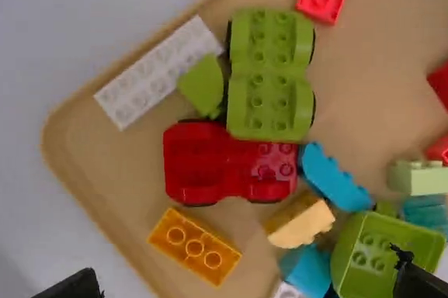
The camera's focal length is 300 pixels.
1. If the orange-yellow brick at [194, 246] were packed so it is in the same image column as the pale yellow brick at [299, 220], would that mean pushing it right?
yes
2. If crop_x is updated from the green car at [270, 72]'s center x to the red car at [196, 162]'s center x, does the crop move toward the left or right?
left
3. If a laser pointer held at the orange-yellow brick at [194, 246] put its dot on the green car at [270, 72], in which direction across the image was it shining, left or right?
right
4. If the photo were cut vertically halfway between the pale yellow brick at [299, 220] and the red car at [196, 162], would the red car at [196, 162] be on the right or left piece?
left
